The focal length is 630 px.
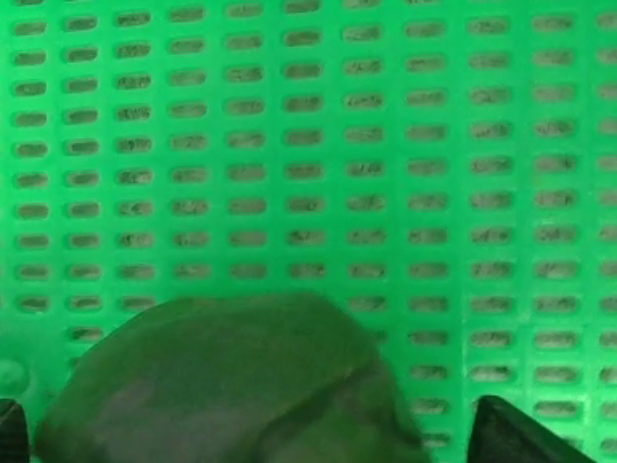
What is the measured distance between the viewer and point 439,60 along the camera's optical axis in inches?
4.84

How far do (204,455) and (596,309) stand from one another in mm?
81

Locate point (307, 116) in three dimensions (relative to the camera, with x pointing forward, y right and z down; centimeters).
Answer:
(12.5, 0.0, -2.3)

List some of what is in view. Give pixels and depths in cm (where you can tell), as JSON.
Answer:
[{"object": "dark green toy vegetable", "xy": [236, 404], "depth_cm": 8.6}, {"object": "green plastic mesh basket", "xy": [196, 58]}]

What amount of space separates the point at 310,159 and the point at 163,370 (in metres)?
0.054

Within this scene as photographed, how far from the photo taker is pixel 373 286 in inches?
4.98

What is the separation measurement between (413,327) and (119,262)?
61 mm

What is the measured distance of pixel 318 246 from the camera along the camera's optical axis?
12.7cm

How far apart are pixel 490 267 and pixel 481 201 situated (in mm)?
13

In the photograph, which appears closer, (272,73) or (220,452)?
(220,452)

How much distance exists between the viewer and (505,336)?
126 millimetres

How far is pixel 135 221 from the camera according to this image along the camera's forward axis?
129 millimetres

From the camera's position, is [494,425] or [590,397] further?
[590,397]

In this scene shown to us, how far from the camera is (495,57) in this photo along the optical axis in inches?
4.82

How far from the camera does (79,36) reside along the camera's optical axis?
0.127 metres

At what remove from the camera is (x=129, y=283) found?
5.09 inches

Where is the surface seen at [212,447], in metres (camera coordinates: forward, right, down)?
(0.083, -0.013, 0.029)
